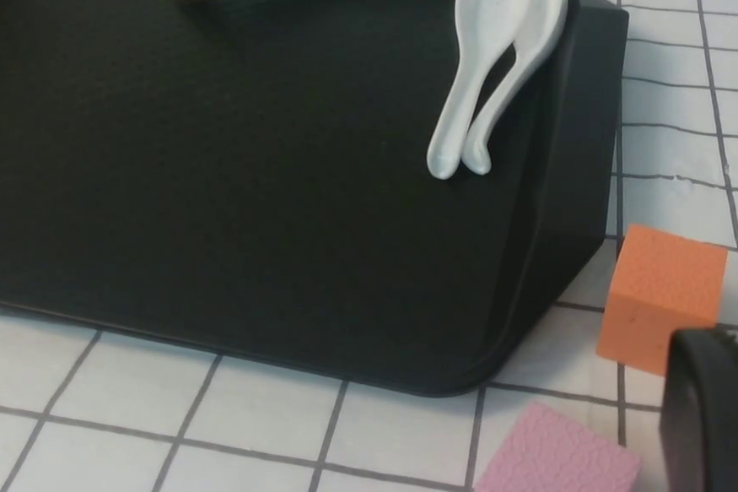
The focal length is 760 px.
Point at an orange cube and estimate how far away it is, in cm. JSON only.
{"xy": [658, 293], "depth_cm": 26.2}
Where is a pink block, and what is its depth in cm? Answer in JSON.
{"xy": [557, 454], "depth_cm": 21.8}
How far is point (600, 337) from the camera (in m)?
0.28
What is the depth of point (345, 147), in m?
0.37
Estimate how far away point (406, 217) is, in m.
0.34
